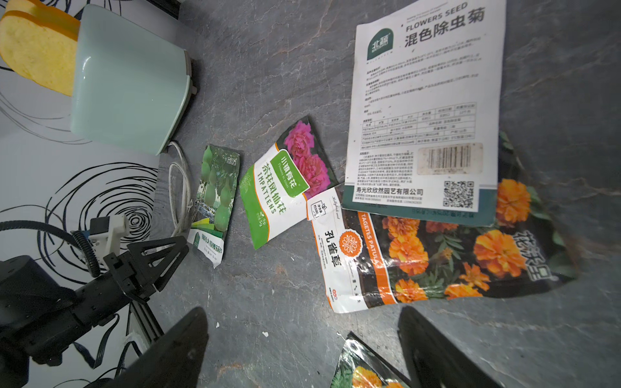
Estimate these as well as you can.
Query: How far is it, along the gripper's heading, from the fingertips to the green packet at pixel column 212, row 208, in centimeters? Tell me briefly.
Result: Around 26 cm forward.
Query: What side-to-side motion aligns the claw with the green packet at pixel column 212, row 208, in centimeters? Tell me briefly.
Result: Should be 16 cm to the left.
